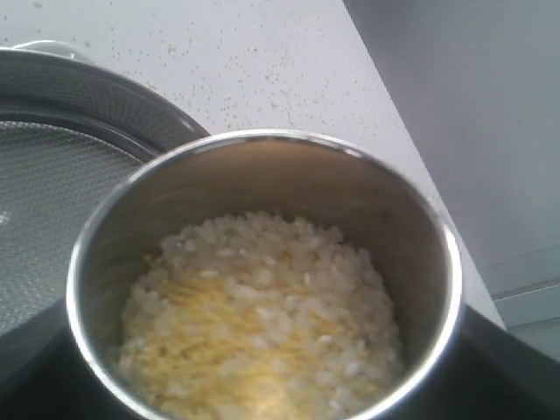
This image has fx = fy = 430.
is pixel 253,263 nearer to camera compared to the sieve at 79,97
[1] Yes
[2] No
1
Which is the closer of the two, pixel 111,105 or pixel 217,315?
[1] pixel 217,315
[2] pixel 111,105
1
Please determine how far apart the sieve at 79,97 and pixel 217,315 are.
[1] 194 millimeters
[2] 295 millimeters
1
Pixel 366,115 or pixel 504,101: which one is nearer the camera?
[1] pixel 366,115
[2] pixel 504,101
1
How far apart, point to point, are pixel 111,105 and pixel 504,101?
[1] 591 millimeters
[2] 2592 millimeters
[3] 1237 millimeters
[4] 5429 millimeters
1
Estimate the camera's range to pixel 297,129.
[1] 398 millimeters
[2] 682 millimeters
1
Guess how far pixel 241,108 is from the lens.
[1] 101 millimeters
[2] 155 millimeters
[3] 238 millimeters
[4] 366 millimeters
4
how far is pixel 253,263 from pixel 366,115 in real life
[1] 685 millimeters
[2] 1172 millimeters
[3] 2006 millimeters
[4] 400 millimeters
4
